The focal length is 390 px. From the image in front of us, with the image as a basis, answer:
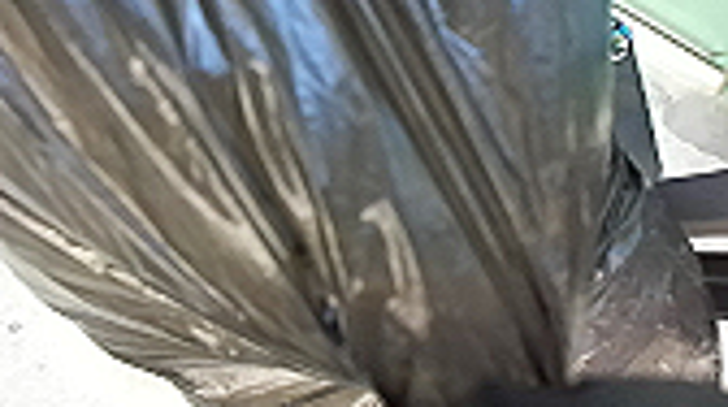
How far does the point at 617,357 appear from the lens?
0.137 metres

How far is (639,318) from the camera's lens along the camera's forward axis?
13.6cm

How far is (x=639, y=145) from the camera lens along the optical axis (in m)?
0.579

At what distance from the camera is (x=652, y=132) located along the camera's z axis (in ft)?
1.941
